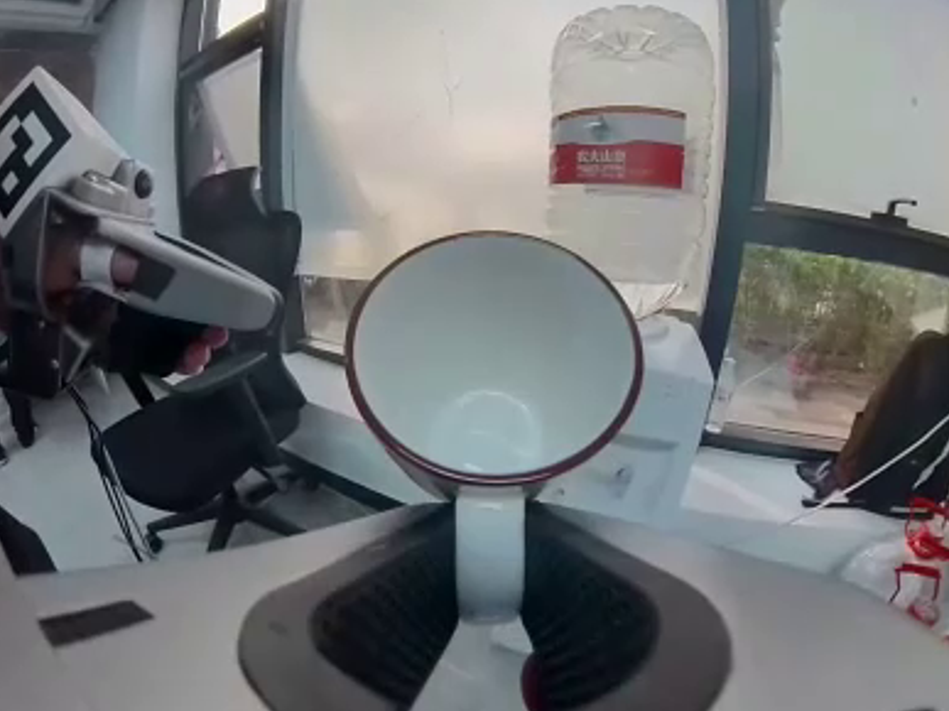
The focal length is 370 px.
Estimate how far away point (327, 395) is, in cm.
128.7
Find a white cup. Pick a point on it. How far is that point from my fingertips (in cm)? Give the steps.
Where the fingertips would meet: at (478, 496), depth: about 10.7 cm
White cup: at (494, 354), depth: about 10.9 cm
Ahead = object depth - fingertip depth = 10.9 - 10.7 = 0.2 cm
Right of the fingertips: about 0.5 cm
Down from the fingertips: about -4.4 cm
Distance = sqrt(ahead^2 + right^2 + down^2) = sqrt(0.2^2 + 0.5^2 + (-4.4)^2) = 4.4 cm
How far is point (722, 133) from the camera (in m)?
0.798
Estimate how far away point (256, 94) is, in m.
1.463
